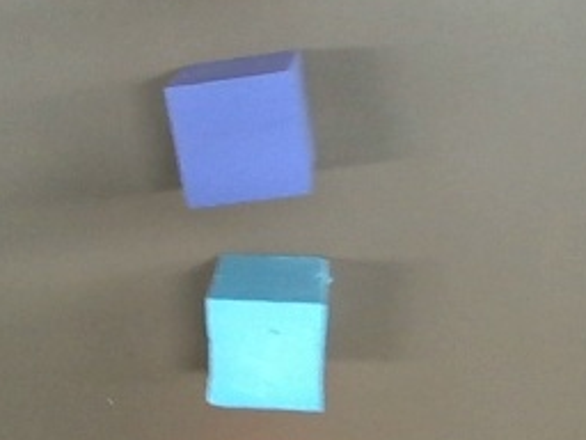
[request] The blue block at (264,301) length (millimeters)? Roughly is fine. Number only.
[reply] 82
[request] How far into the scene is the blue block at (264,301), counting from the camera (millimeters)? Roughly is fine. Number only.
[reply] 445
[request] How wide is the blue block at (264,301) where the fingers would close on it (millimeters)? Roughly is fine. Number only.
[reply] 58
